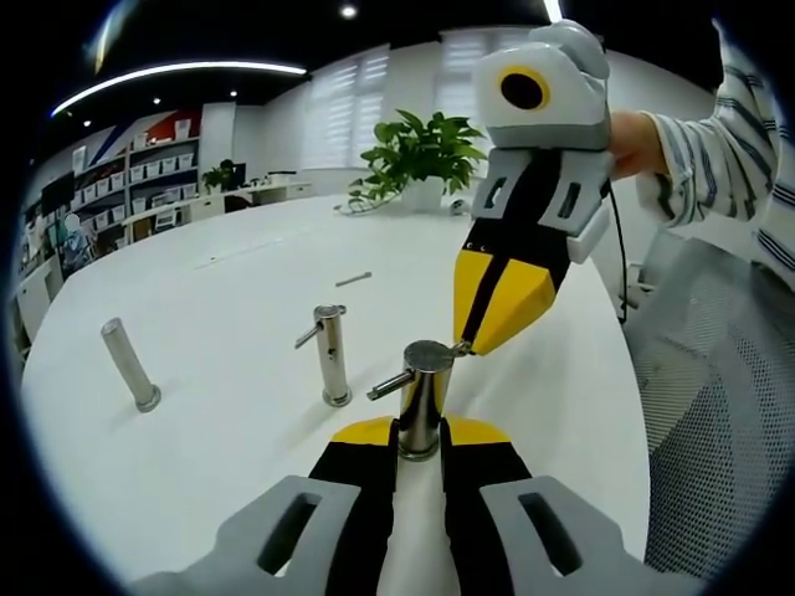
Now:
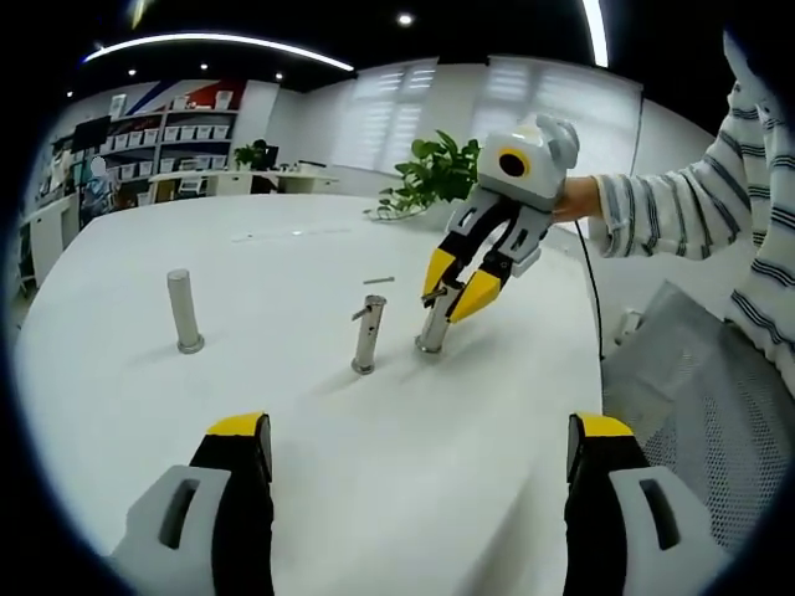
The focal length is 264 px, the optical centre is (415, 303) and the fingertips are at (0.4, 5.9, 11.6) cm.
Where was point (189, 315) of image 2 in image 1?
[134, 367]
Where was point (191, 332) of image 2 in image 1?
[143, 386]
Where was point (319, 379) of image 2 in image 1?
[285, 422]
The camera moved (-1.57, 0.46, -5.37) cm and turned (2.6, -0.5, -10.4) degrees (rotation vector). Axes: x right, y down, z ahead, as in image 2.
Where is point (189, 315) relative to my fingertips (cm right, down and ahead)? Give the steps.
Same point in image 1: (134, 367)
Lens distortion: too large to triangulate
Depth by eye ≈ 14.6 cm
Right of the camera ≈ -17.2 cm
Down from the camera ≈ 0.9 cm
From the fingertips = (right, down, depth) − fingertips = (-17.2, 0.9, 14.6) − (0.4, 5.9, 11.6) = (-17.6, -5.0, 3.0) cm
Would closing now pinch that exact spot? no
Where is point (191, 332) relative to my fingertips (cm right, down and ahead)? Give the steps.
Same point in image 1: (143, 386)
Lens distortion: too large to triangulate
Depth by eye ≈ 15.1 cm
Right of the camera ≈ -17.6 cm
Down from the camera ≈ 2.2 cm
From the fingertips = (right, down, depth) − fingertips = (-17.6, 2.2, 15.1) − (0.4, 5.9, 11.6) = (-18.0, -3.7, 3.5) cm
Would closing now pinch that exact spot? no
